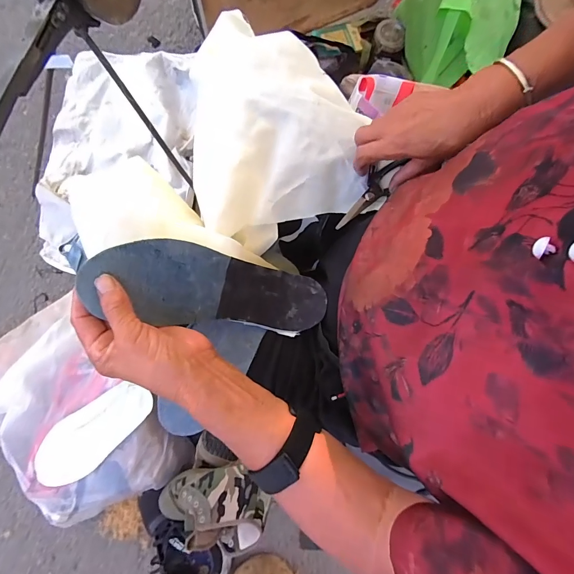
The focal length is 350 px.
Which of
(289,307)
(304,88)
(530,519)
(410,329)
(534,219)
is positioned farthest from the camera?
(304,88)

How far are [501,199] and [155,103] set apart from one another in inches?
39.18

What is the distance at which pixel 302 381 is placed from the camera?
0.421 m

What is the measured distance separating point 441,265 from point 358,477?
0.608ft

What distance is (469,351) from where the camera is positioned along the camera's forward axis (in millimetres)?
205

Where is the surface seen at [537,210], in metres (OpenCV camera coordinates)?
(0.139, -0.042, 0.193)

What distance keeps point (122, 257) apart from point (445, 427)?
0.930 feet

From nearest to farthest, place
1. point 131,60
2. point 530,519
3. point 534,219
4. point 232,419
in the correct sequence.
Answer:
point 530,519 < point 534,219 < point 232,419 < point 131,60

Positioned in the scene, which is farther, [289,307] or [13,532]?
[13,532]

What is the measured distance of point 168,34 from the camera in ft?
3.492

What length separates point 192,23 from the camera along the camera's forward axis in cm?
105.5

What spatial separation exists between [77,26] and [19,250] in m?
0.644

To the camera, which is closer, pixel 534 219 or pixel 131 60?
pixel 534 219

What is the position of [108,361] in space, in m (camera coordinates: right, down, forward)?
(-0.145, 0.060, 0.283)

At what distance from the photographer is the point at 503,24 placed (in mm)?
811

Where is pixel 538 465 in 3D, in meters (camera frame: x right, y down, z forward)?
(0.117, 0.083, 0.163)

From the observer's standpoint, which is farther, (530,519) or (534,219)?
(534,219)

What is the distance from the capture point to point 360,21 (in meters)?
0.963

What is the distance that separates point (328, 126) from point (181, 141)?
65.2 centimetres

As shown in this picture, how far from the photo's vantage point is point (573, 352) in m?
0.158

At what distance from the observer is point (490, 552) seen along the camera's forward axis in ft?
0.613

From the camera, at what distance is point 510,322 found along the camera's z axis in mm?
187

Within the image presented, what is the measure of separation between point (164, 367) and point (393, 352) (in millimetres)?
174
